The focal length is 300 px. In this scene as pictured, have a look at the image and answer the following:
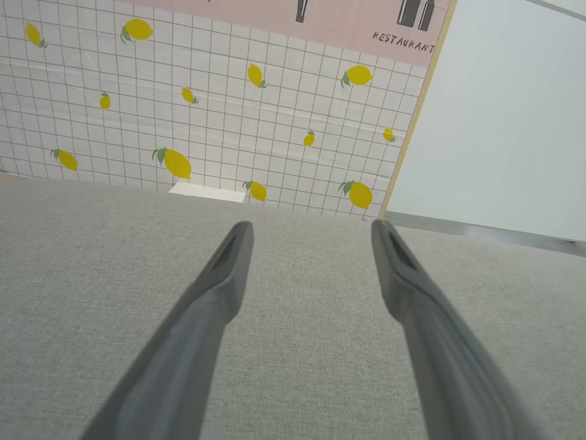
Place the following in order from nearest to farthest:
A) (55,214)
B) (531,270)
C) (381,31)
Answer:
(55,214)
(531,270)
(381,31)

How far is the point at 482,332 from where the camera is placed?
287 mm

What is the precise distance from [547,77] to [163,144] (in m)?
1.25

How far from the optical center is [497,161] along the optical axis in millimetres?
1051

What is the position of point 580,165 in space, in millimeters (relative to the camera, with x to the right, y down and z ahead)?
(1096, -207, 1057)

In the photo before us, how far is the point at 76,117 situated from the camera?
849 millimetres

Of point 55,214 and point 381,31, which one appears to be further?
point 381,31

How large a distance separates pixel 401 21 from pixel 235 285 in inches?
34.90

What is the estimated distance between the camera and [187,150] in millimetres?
899

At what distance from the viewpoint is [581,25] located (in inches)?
32.45

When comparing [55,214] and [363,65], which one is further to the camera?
[363,65]

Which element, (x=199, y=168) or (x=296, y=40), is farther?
(x=199, y=168)

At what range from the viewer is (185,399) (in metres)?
0.06

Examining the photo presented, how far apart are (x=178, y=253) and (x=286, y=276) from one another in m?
0.12

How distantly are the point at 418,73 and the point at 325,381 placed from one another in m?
0.84

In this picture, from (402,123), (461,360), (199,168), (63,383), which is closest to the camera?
(461,360)

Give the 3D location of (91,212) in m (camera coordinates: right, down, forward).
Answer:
(-0.242, -0.009, 0.359)

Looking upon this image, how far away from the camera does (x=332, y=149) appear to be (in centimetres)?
89.2

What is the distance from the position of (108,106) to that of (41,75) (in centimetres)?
19.1

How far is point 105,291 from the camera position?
10.11 inches

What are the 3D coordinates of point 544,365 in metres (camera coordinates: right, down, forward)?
(0.233, 0.135, 0.264)

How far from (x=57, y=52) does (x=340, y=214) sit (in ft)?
3.04

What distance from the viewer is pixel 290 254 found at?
1.134ft
